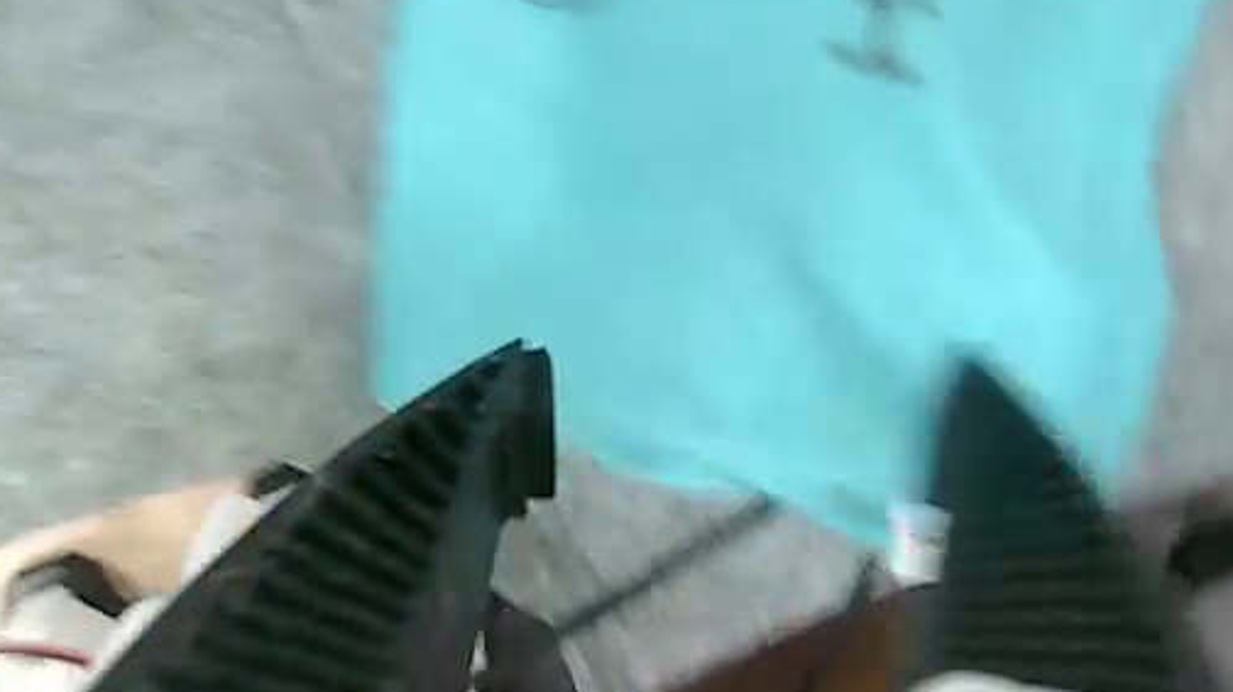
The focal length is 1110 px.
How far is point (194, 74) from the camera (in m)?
0.22
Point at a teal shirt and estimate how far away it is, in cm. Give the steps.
Location: (774, 143)
Endpoints: (394, 24), (1157, 238)
Size in pixels = sqrt((1157 - 394)^2 + (238 - 24)^2) = 792 px
Actual size ≈ 17.6 cm
Distance from the camera = focal length * actual size / size in pixels = 1110 * 17.6 / 792 = 24.7 cm
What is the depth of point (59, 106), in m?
0.22
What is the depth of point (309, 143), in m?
0.23
